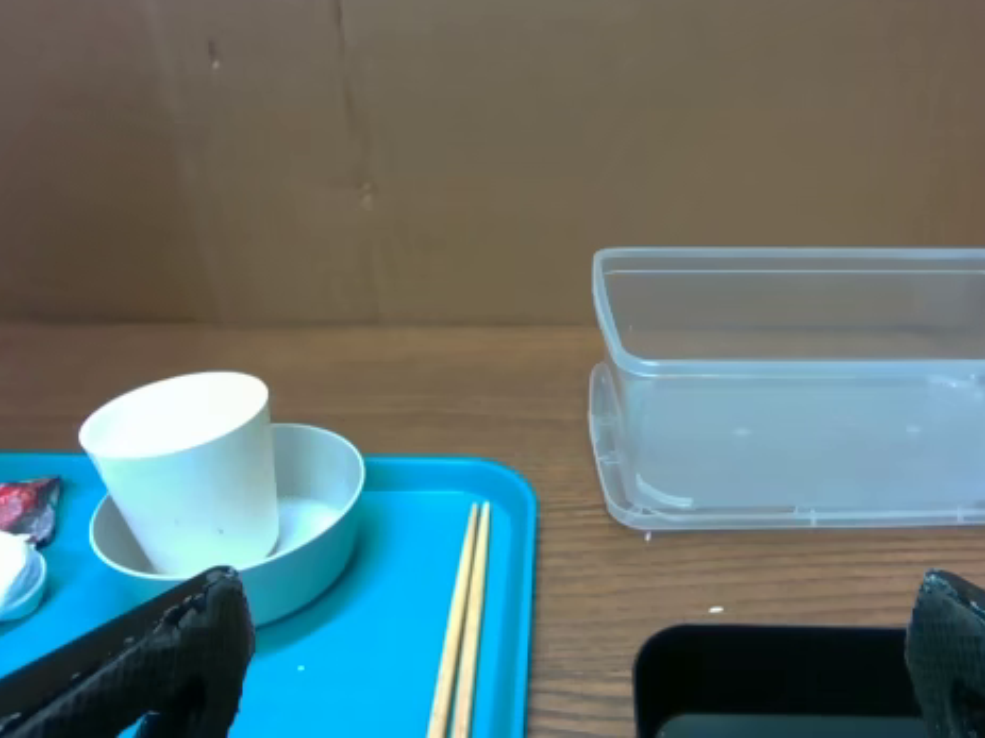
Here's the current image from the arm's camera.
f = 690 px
Question: Does the bowl at (320, 464) lie left or right of the jaws? Use a full sentence.
Answer: The side of the gripper that the bowl at (320, 464) is on is the left.

Question: tcp to the cup along the approach axis, how far
In cm, please. Round it. Use a full sentence.
Answer: The along-axis distance from the fingertips to the cup works out to 17 centimetres.

Question: Quick check: fingertips to the bowl at (320, 464), along the approach axis, how far? In cm, please. Round it. Use a full sentence.
Answer: The bowl at (320, 464) lies ahead of the gripper tips, along the gripper axis, by 25 centimetres.

Question: For alignment with the cup, is a rightward move of the end effector required? Answer yes or no.
Answer: No.

